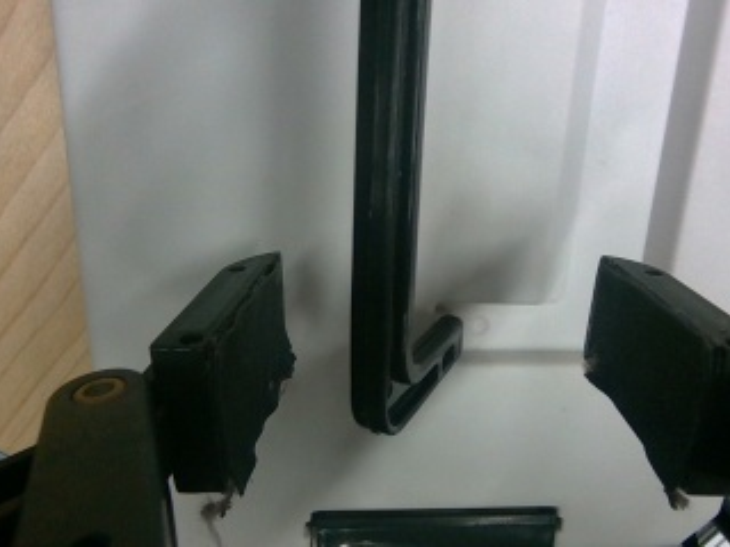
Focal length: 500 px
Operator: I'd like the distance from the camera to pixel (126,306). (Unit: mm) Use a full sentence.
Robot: The distance between the camera and pixel (126,306) comes out to 126 mm.
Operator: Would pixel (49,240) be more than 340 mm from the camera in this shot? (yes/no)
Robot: No
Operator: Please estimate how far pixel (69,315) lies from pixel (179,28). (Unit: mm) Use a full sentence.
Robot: The distance of pixel (69,315) from pixel (179,28) is about 87 mm.
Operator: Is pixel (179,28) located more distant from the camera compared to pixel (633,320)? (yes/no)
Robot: Yes
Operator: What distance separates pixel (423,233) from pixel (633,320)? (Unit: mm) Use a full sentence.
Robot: The Euclidean distance from pixel (423,233) to pixel (633,320) measures 56 mm.
